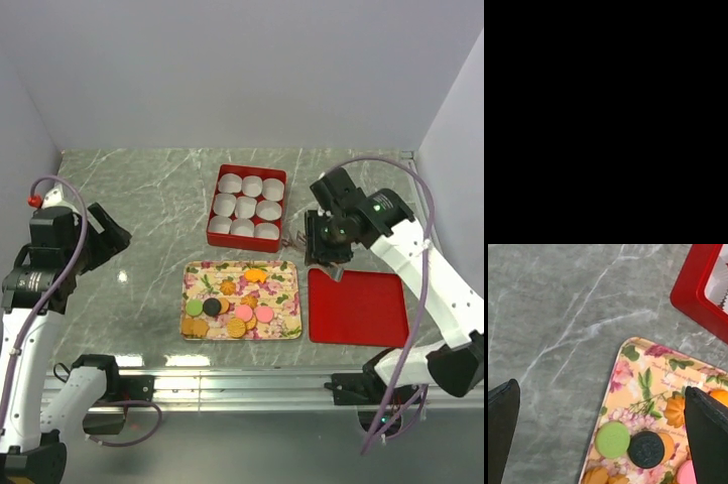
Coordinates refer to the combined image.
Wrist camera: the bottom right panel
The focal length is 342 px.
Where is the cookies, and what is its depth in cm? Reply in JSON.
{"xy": [644, 448], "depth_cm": 41.4}
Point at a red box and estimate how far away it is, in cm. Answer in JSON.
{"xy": [703, 306], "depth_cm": 41.4}
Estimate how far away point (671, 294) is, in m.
0.451
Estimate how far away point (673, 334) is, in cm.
45.7
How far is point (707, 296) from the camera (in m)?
0.458
